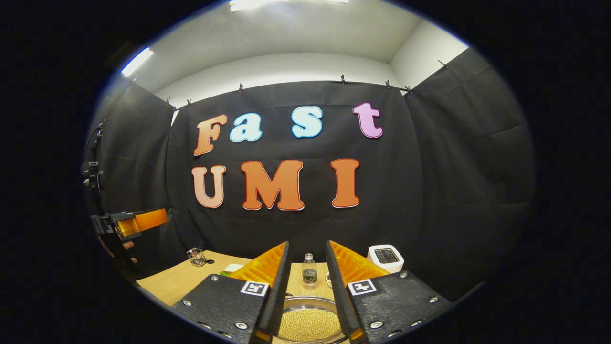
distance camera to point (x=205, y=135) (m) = 0.820
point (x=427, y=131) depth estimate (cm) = 74.1
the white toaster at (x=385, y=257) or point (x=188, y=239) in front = white toaster at (x=385, y=257)
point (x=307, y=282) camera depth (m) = 0.460
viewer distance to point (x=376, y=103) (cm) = 87.9
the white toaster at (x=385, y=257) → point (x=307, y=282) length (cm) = 32.9
